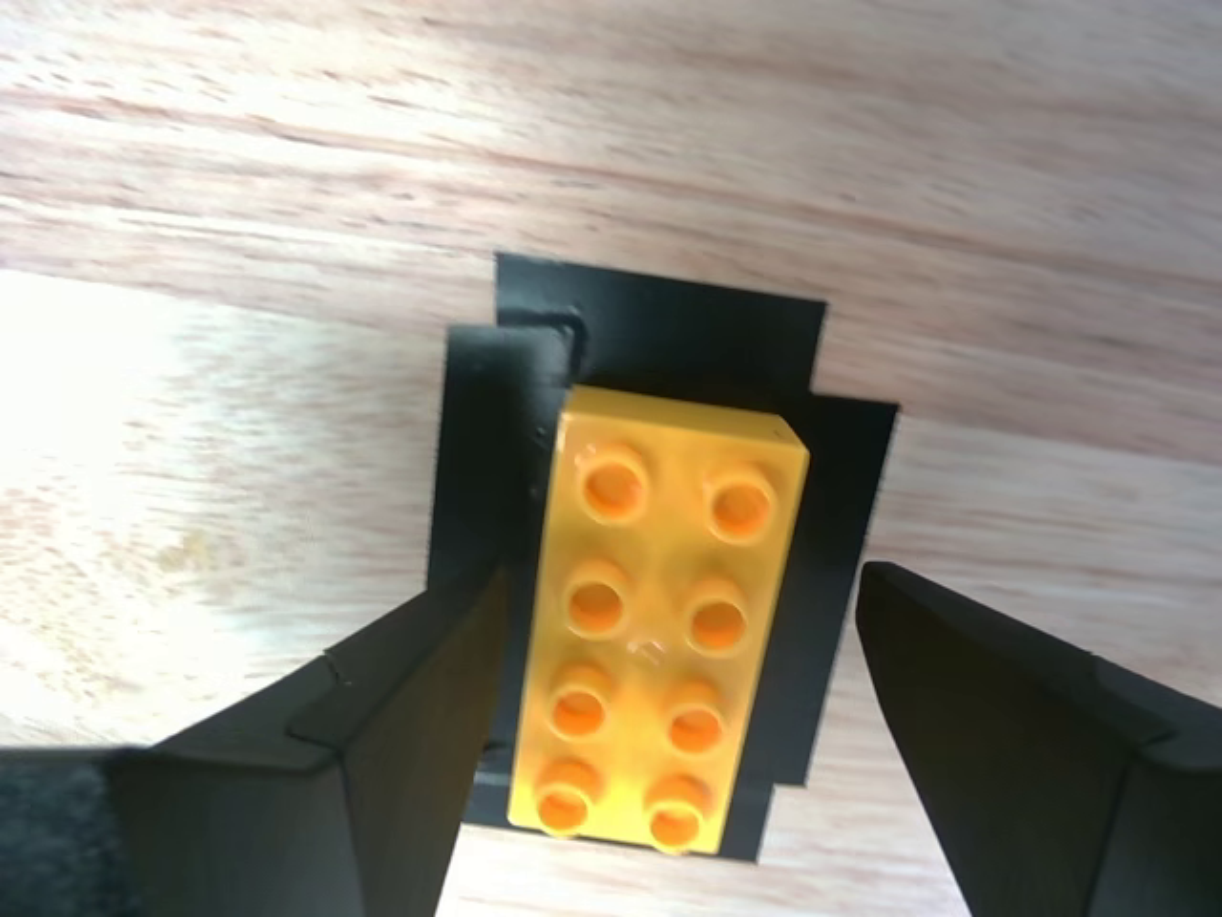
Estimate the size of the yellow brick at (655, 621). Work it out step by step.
Real span ≈ 6.5 cm
Edge pixels: (622, 842), (689, 404)
Span in the image = √((689 − 622)² + (842 − 404)²) = 443 px
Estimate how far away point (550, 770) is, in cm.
10.7
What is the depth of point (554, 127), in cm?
10.6
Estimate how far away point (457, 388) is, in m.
0.115
